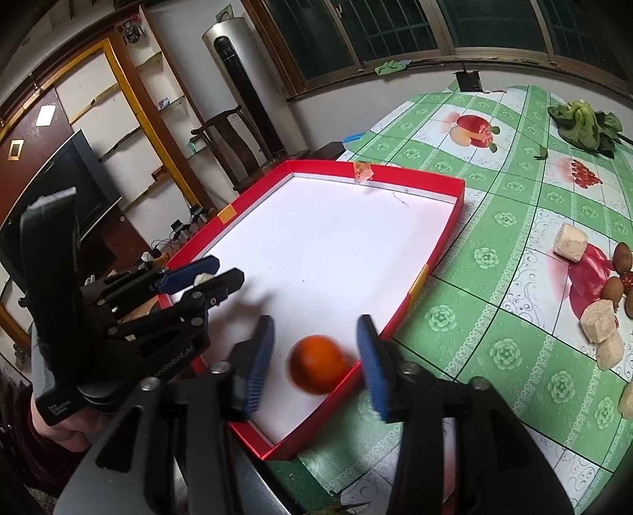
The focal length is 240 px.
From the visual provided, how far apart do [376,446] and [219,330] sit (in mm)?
156

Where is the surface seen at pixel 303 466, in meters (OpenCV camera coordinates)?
(-0.006, 0.118, 0.104)

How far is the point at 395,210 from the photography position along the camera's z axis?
0.227m

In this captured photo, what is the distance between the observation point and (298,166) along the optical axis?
0.340m

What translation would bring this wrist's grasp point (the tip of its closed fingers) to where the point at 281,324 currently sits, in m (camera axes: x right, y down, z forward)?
(-0.026, 0.011, 0.050)

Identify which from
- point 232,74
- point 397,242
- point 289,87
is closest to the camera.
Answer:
point 397,242

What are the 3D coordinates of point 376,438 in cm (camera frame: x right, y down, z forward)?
(3.4, 9.6, 10.4)

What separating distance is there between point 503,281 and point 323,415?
0.488 feet

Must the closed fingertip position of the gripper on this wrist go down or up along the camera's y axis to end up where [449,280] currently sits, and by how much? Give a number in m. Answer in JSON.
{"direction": "up", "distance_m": 0.023}

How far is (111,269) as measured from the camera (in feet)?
4.701

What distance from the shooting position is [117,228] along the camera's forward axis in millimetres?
1405

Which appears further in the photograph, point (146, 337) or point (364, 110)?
point (364, 110)

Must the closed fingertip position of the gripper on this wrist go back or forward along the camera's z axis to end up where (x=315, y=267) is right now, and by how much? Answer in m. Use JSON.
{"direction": "forward", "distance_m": 0.080}

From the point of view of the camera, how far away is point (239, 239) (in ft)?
0.950

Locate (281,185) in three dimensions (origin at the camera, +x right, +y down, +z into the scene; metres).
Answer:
(-0.049, -0.113, 0.352)

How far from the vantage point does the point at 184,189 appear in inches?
64.48

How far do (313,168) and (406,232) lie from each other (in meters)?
0.179

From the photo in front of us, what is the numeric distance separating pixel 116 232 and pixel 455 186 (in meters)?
2.047

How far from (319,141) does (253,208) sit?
182.7 centimetres

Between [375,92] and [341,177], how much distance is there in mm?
1375

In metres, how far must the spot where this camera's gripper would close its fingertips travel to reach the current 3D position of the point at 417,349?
0.065

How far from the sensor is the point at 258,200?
1.094ft

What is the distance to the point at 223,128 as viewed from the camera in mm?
1371

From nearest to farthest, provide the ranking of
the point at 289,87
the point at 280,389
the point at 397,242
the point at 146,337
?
1. the point at 146,337
2. the point at 280,389
3. the point at 397,242
4. the point at 289,87

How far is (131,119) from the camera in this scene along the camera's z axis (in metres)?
1.203

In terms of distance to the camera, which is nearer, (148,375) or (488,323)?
(148,375)

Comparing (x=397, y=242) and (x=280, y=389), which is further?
(x=397, y=242)
